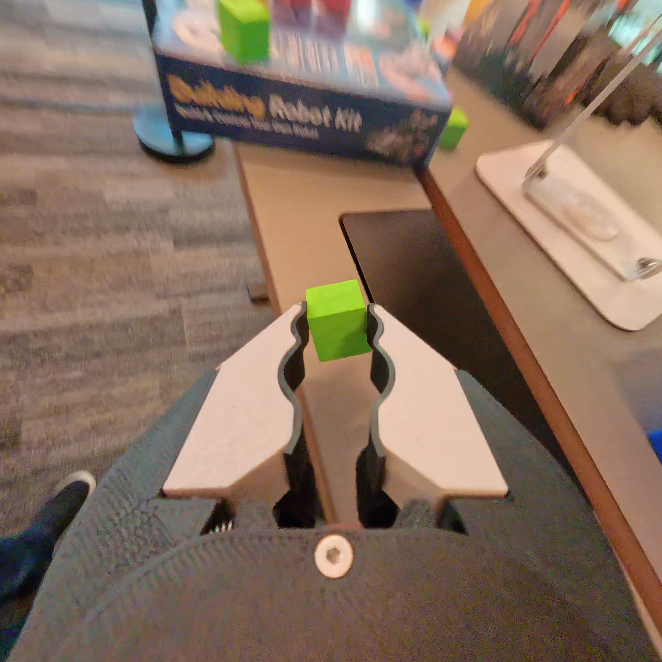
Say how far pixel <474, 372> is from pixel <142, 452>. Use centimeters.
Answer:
21 centimeters
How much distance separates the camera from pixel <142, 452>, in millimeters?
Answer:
70 millimeters
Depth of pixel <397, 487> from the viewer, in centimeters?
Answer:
7 centimeters
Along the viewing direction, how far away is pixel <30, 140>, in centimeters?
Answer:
154 centimeters
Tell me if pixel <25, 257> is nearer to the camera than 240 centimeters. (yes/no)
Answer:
Yes
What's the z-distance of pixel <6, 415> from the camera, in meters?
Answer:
1.05 meters
